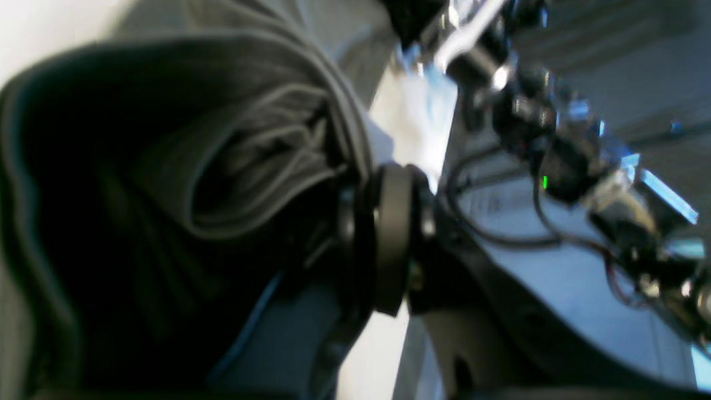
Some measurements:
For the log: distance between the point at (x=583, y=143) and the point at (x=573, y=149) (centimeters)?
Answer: 0.9 cm.
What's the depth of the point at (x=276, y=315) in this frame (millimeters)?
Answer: 68 mm.
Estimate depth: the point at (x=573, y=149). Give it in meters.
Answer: 0.293 m.
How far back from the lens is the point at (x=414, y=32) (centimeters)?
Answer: 31.2 cm.
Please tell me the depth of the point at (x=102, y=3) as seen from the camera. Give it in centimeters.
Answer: 15.8 cm.
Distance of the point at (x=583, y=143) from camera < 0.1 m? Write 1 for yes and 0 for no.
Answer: 0
